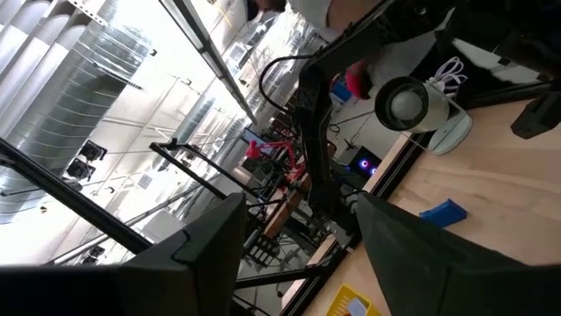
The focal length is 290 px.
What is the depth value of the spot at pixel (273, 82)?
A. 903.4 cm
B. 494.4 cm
B

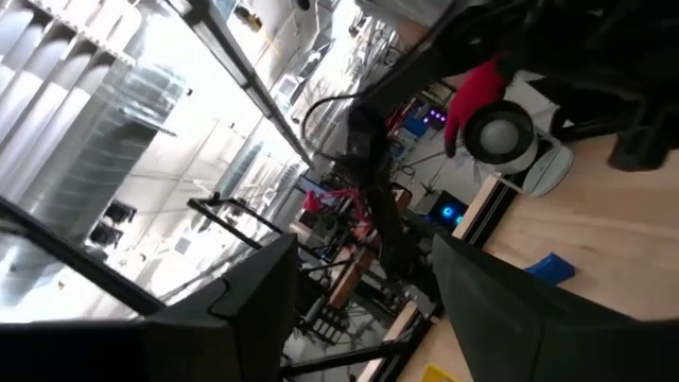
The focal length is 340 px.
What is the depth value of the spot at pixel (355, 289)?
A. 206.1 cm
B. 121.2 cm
A

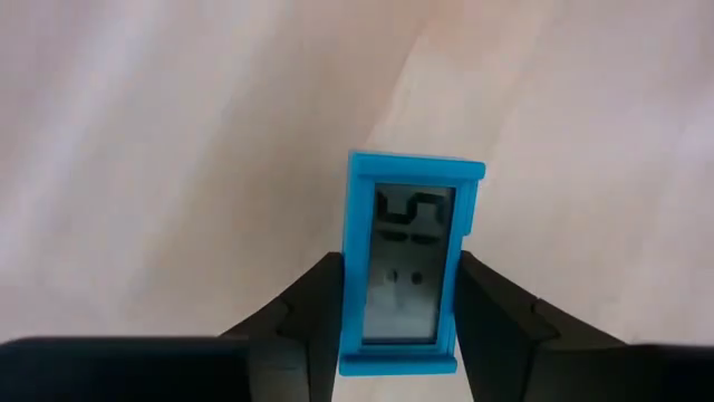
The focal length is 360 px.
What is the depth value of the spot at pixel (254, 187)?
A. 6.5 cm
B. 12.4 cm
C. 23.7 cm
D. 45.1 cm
B

